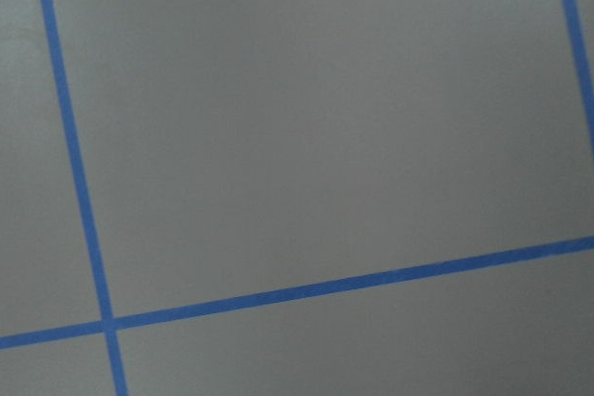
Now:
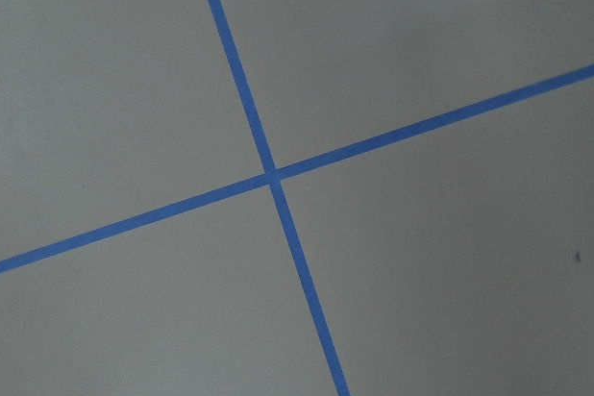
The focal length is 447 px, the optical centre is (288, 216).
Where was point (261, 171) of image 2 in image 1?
[98, 318]
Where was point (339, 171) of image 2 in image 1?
[179, 330]
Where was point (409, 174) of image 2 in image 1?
[251, 344]
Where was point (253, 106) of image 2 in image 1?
[99, 248]
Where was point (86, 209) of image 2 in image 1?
out of view
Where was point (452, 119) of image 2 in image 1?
[302, 294]
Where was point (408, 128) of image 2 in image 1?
[256, 296]
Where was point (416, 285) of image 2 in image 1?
out of view
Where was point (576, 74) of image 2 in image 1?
[441, 266]
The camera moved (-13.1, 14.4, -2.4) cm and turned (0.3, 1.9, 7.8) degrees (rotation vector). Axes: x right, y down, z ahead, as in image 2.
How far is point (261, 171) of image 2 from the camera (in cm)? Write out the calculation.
Same point in image 1: (98, 318)
Lens distortion: small
With the camera's turn undone = (98, 318) rotated by (-0.3, -1.9, -7.8) degrees = (96, 348)
Disparity in y = 348 - 171 = 177 px
Pixels from centre = 348 - 216 = 132 px
Depth = (focal length × move down - pixels from centre × move ahead) / disparity = (447 × 14.4 - 132 × (-2.4)) / 177 = (6436.8 - (-316.8)) / 177 = 6753.6 / 177 = 38.2 cm
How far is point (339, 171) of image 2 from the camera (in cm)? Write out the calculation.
Same point in image 1: (179, 330)
Lens distortion: small
With the camera's turn undone = (179, 330) rotated by (-0.3, -1.9, -7.8) degrees = (180, 348)
Disparity in y = 348 - 171 = 177 px
Pixels from centre = 348 - 216 = 132 px
Depth = (focal length × move down - pixels from centre × move ahead) / disparity = (447 × 14.4 - 132 × (-2.4)) / 177 = (6436.8 - (-316.8)) / 177 = 6753.6 / 177 = 38.2 cm
